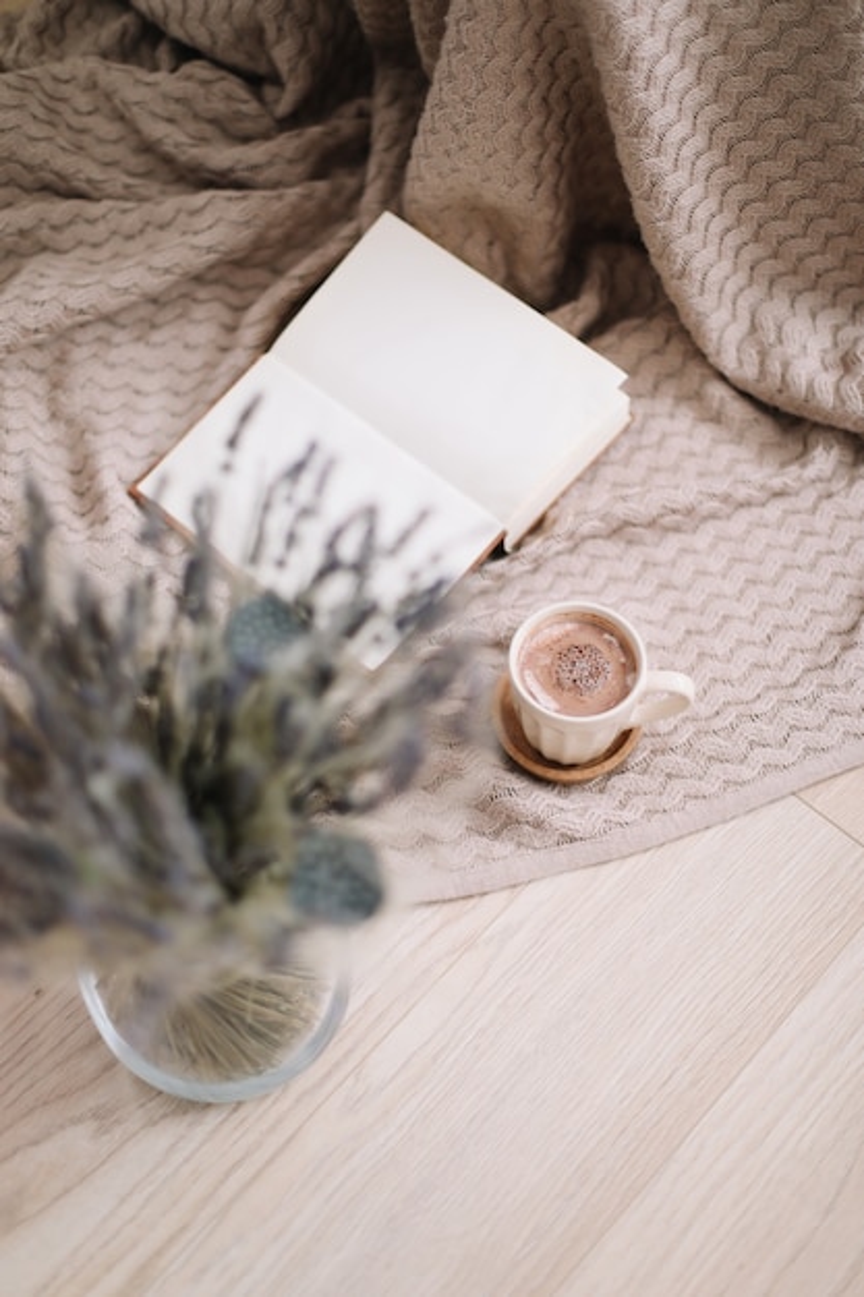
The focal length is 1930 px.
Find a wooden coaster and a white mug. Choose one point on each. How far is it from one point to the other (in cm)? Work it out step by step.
Wooden coaster: pixel (541, 761), depth ≈ 115.9 cm
White mug: pixel (587, 680), depth ≈ 111.2 cm
Offset across the image ≈ 5.5 cm
Depth offset = 115.9 − 111.2 = 4.7 cm
Straight-line distance = √(offset across the image² + depth offset²) = √(5.5² + 4.7²) = 7.2 cm
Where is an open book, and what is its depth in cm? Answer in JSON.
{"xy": [398, 421], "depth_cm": 121.9}
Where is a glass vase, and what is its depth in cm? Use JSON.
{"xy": [220, 1024], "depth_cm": 100.4}
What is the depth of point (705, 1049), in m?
1.106
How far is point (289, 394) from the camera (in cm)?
121.8
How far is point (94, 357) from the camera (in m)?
1.277
